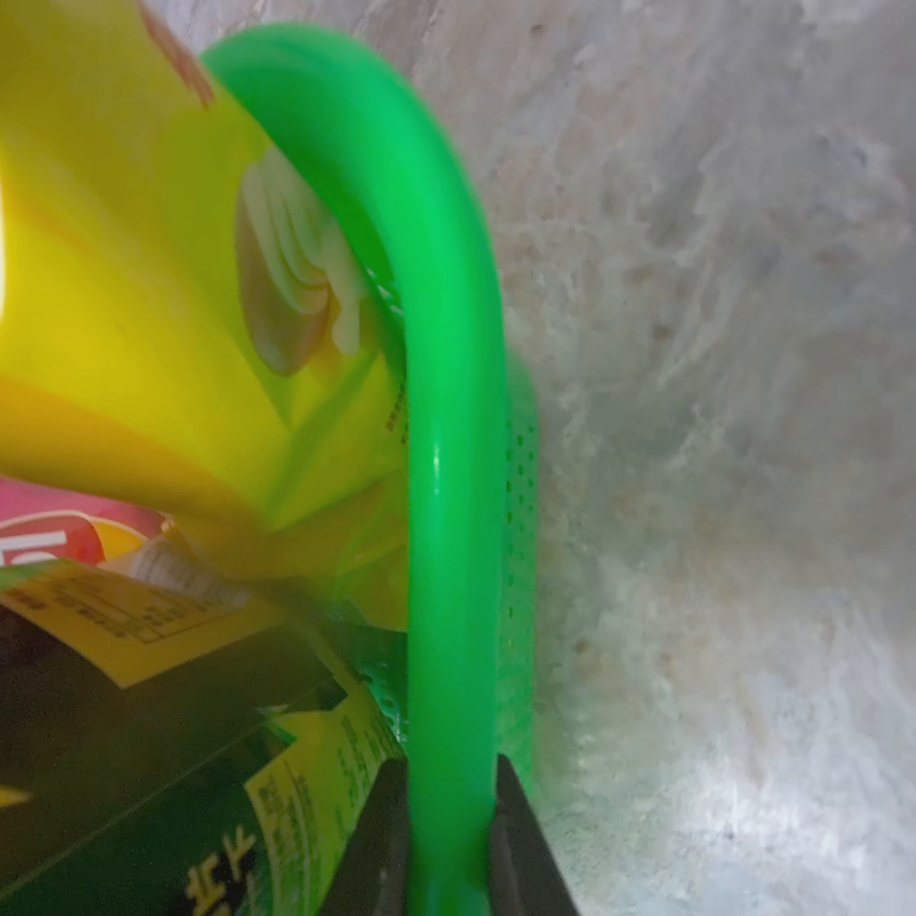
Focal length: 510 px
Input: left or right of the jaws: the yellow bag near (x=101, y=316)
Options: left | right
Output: left
